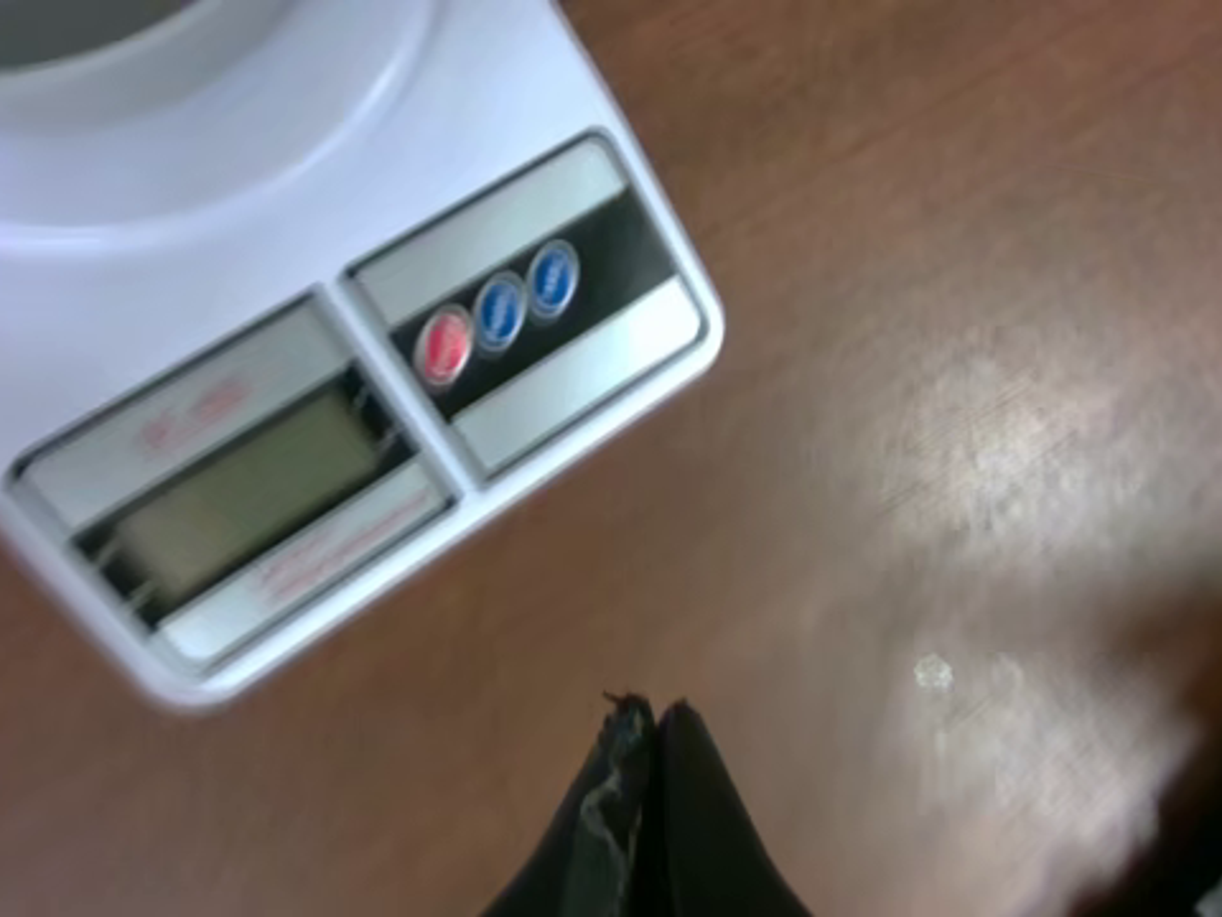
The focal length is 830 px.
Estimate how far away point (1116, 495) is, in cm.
26.8
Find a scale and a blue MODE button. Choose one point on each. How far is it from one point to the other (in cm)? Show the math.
Scale: at (281, 281), depth ≈ 17.1 cm
Blue MODE button: at (553, 271), depth ≈ 19.2 cm
Gap in the image plane ≈ 5.4 cm
Depth gap = 19.2 − 17.1 = 2.1 cm
Distance = √(gap in the image plane² + depth gap²) = √(5.4² + 2.1²) = 5.8 cm
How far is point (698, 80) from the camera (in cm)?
22.2
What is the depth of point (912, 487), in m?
0.244
